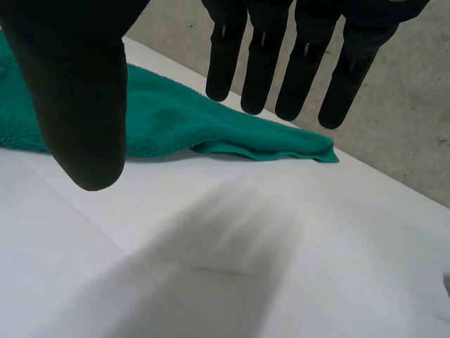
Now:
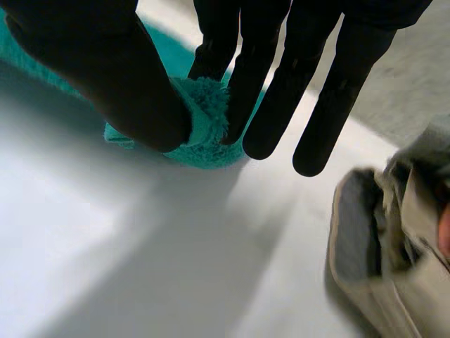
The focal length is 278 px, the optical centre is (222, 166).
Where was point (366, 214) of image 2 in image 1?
out of view
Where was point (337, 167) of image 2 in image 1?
[432, 262]
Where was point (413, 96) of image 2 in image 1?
out of view
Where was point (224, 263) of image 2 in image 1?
out of view
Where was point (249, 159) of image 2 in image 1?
[361, 269]
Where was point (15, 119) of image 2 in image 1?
[155, 261]
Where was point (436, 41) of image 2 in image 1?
out of view
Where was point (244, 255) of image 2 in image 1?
out of view
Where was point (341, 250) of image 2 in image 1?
out of view
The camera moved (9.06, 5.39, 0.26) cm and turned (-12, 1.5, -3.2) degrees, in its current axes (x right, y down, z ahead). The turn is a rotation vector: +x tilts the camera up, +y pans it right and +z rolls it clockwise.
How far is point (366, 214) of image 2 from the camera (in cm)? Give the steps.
Same point in image 1: out of view, so can't triangulate
Depth ~ 28.0 cm
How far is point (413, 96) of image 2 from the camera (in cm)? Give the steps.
Same point in image 1: out of view, so can't triangulate
Depth ~ 52.7 cm
